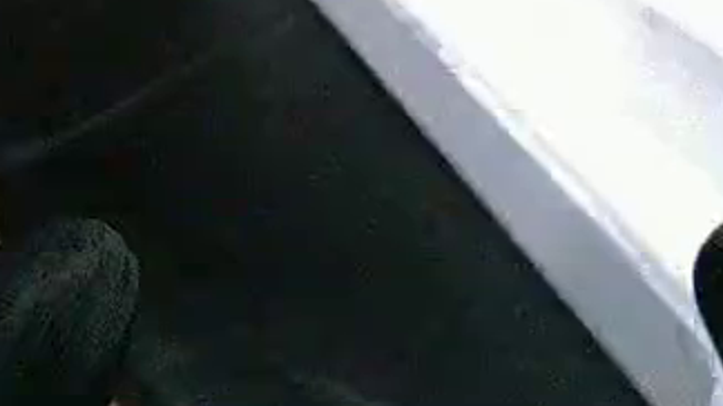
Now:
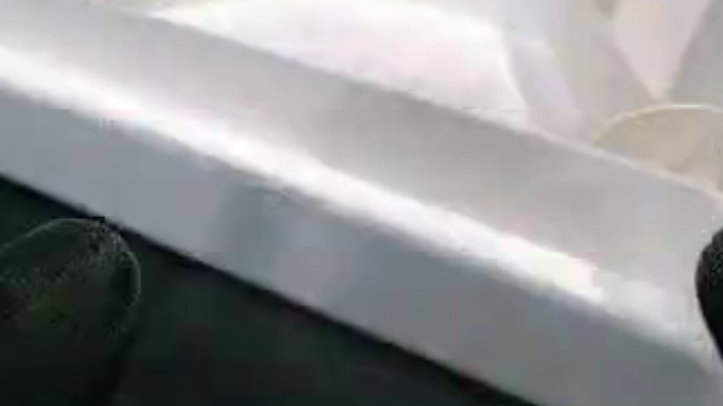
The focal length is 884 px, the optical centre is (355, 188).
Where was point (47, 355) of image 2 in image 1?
on the gripper
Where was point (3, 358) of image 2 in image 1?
on the gripper
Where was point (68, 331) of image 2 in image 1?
on the gripper
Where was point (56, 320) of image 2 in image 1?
on the gripper
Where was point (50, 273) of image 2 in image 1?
on the gripper
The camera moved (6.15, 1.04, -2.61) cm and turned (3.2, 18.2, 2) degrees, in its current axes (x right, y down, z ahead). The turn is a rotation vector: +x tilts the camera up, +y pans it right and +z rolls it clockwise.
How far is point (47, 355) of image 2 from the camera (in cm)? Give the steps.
Same point in image 1: it moves with the camera, so can't triangulate
Depth by eye ≈ 7.6 cm
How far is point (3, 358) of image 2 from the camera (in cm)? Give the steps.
Same point in image 1: it moves with the camera, so can't triangulate
Depth by eye ≈ 7.2 cm
